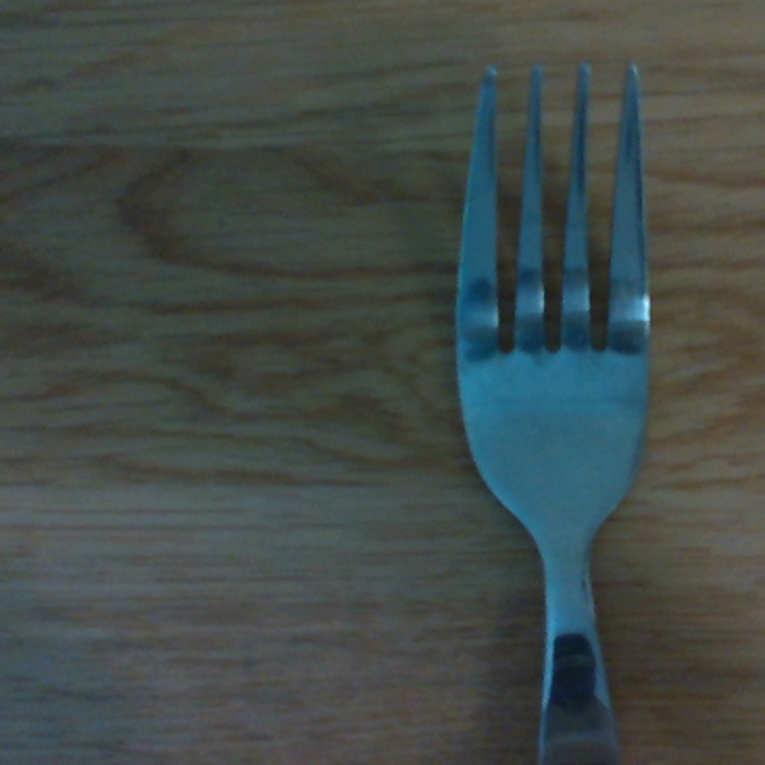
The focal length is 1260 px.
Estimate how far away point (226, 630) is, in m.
0.177
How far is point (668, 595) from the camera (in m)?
0.178
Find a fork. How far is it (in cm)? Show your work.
Pixel: (555, 420)
Edges: (476, 462), (636, 462)
Apparent span = 636 - 476 = 160 px
Actual span ≈ 2.2 cm
Depth = focal length * actual span / apparent span = 1260 * 2.2 / 160 = 17.3 cm
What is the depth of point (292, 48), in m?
0.192
